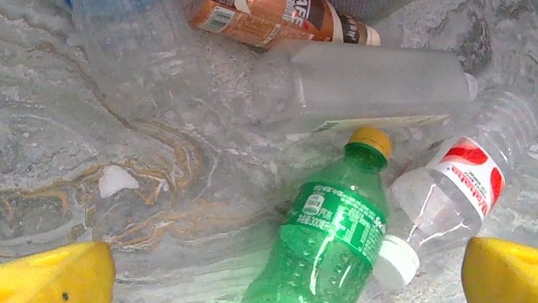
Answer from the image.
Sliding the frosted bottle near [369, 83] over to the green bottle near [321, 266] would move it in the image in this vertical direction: down.
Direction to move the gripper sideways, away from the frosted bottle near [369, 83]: left.
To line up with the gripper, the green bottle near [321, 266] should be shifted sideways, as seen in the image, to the left.
